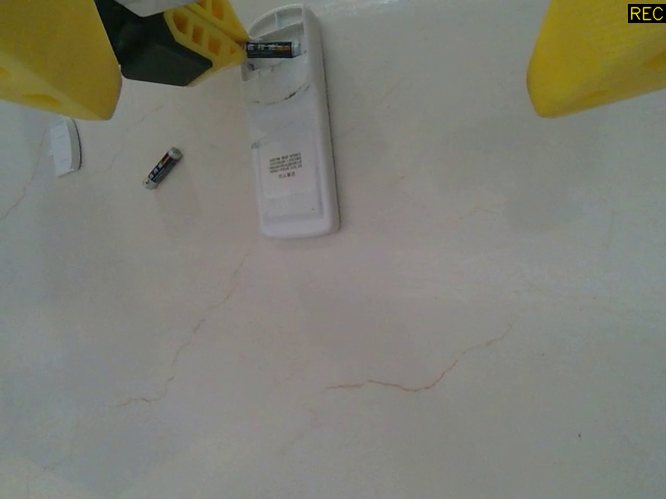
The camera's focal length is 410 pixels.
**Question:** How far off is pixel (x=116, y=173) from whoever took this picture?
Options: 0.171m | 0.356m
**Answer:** 0.356m

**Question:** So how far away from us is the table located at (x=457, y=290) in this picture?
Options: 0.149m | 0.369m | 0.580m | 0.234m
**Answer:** 0.234m

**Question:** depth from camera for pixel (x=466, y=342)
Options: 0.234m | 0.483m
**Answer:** 0.234m

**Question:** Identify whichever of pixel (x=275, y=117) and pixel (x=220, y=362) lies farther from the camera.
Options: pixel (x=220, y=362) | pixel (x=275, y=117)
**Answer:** pixel (x=220, y=362)

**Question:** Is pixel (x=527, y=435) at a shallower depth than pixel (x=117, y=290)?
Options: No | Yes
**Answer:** Yes

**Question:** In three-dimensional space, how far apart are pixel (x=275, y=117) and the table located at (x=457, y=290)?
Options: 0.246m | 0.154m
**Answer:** 0.154m

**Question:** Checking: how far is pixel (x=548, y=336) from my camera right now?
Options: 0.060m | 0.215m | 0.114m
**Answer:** 0.215m

